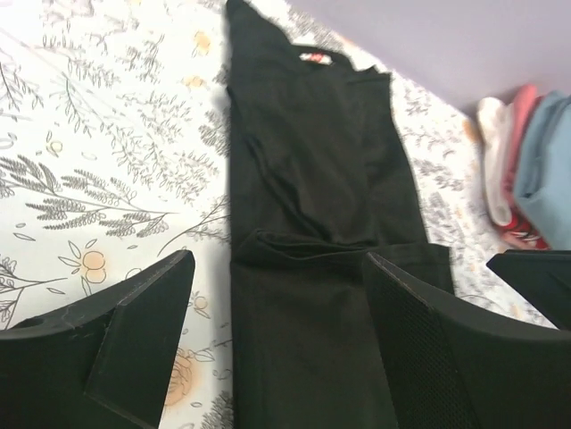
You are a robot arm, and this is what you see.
[INFO] forward gap from the gripper tips along the gripper's axis to the black cloth located at (324, 189): 12 cm
[INFO] the black cloth located at (324, 189) lateral position vs fingertips: 4 cm to the right
